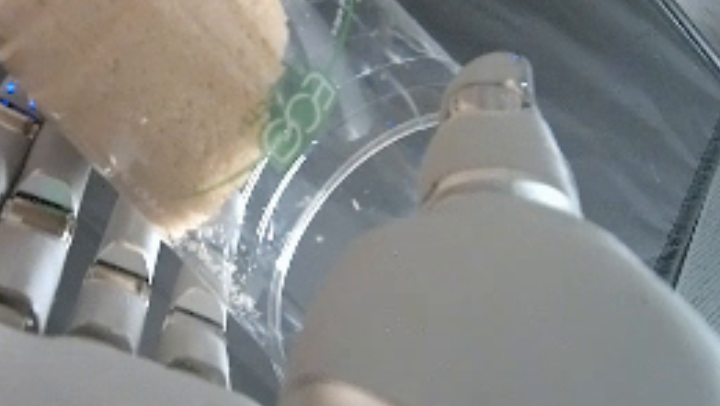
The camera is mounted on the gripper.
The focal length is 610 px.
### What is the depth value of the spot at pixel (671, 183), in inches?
44.0in

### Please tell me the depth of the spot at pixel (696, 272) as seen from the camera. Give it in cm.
211.0cm

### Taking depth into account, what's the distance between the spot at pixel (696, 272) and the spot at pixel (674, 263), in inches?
43.6in

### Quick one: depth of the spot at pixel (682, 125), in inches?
45.9in

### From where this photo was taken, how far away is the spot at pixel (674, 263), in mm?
1103mm

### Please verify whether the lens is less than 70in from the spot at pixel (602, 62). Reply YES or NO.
YES

